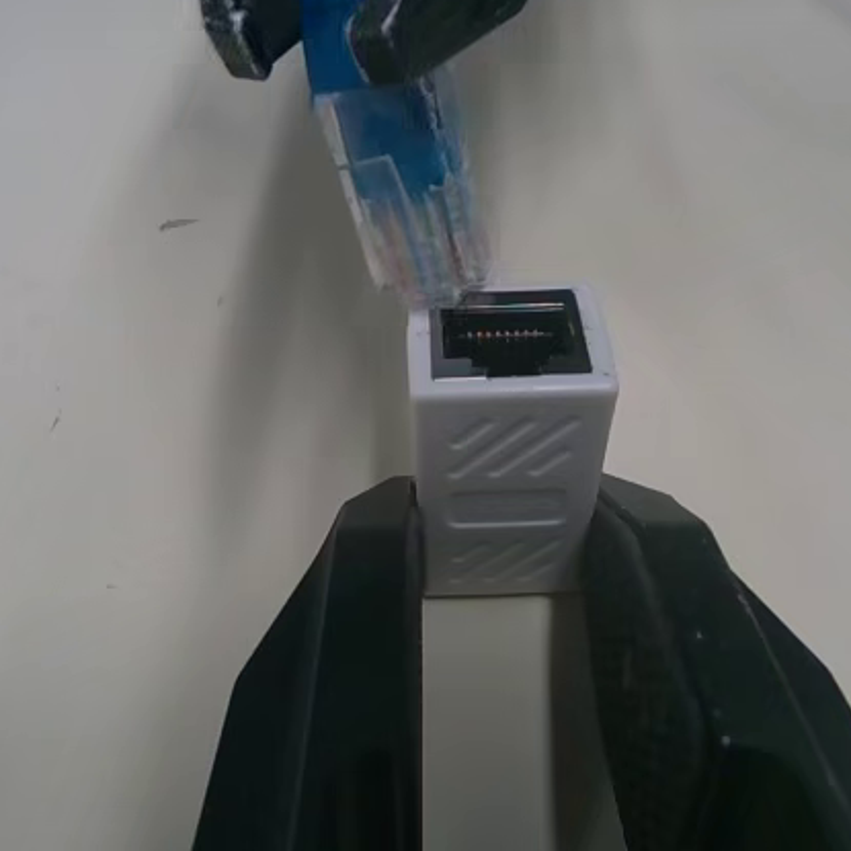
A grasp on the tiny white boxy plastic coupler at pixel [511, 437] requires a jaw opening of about 1.9 centimetres.
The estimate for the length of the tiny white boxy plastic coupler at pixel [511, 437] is 3.5 centimetres.
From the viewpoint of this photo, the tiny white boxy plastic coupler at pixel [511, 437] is 8.1 centimetres away.
